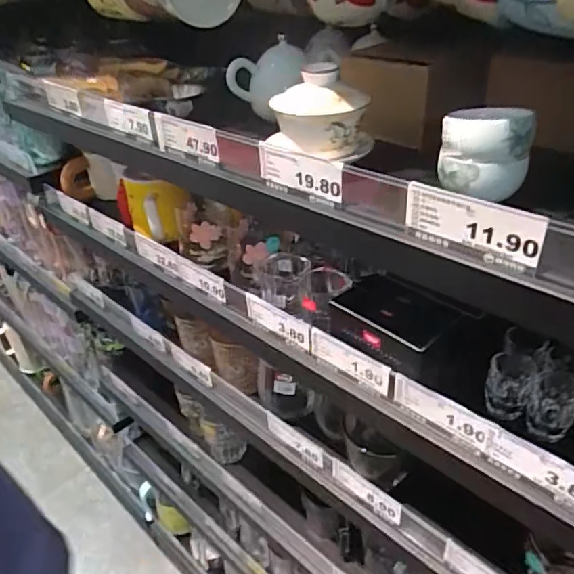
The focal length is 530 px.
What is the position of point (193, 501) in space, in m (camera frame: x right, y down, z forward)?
(-0.200, 0.457, 1.117)

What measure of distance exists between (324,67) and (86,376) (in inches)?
44.63

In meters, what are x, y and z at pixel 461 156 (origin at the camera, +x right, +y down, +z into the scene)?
(0.125, -0.093, 0.377)

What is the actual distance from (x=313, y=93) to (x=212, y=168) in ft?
0.401

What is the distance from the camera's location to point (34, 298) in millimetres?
1390

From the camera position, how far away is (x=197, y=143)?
50.8cm

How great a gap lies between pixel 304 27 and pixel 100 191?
0.441 m

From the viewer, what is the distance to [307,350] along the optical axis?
53.9 cm

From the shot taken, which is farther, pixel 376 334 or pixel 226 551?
pixel 226 551

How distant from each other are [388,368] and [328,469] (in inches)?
8.70

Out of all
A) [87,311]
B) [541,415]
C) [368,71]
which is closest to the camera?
[541,415]

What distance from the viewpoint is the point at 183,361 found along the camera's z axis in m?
0.787

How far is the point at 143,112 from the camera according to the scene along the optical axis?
0.559 m

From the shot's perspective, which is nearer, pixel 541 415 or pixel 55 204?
pixel 541 415

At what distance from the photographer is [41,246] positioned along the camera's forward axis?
1.164 m

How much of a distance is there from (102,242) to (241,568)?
2.295 ft

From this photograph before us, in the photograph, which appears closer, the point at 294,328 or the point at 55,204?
the point at 294,328

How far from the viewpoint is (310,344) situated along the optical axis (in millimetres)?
531

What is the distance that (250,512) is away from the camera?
0.854 meters

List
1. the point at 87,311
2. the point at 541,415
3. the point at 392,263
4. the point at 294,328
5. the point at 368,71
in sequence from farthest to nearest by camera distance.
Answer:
the point at 87,311 → the point at 294,328 → the point at 368,71 → the point at 541,415 → the point at 392,263

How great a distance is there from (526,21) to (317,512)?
0.671 m

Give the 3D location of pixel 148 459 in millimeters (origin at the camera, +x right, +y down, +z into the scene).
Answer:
(-331, 411, 1252)

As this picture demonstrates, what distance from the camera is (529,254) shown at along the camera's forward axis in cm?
31.9
